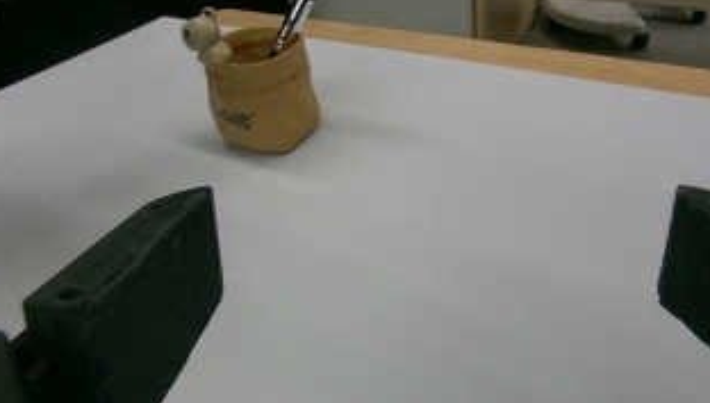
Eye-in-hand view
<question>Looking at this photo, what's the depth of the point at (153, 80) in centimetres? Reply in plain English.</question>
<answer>Depth: 53.6 cm.</answer>
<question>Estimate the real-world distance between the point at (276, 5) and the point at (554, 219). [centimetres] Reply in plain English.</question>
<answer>Approximately 166.0 cm.</answer>
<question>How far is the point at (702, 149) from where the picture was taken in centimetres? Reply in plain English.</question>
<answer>Its depth is about 31.9 cm.</answer>
